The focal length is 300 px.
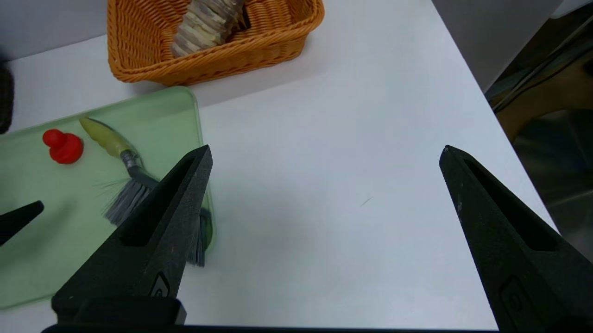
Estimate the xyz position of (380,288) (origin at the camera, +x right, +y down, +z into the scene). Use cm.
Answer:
(9.6, 14.2, 35.2)

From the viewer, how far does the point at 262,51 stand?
42.7 centimetres

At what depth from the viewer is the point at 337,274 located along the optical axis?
14.27 inches

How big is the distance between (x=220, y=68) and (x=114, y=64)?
0.139 metres

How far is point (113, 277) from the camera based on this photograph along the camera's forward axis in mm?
65

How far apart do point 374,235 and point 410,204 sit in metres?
0.061

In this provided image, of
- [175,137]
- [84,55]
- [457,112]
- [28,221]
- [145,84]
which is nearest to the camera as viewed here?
[28,221]

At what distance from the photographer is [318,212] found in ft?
1.280

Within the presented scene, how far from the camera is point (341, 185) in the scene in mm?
399

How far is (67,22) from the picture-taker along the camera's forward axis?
1.635 ft

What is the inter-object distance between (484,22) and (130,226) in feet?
3.288

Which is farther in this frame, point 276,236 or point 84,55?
point 84,55

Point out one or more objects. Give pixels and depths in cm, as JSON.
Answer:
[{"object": "floor", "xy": [547, 106], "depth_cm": 127.9}]

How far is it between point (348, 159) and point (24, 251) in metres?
0.462

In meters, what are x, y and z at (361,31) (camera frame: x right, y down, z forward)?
(0.100, -0.221, 0.483)

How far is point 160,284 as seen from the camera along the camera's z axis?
7.5cm

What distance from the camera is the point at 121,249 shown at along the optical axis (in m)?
0.072

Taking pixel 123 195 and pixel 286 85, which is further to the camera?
pixel 286 85
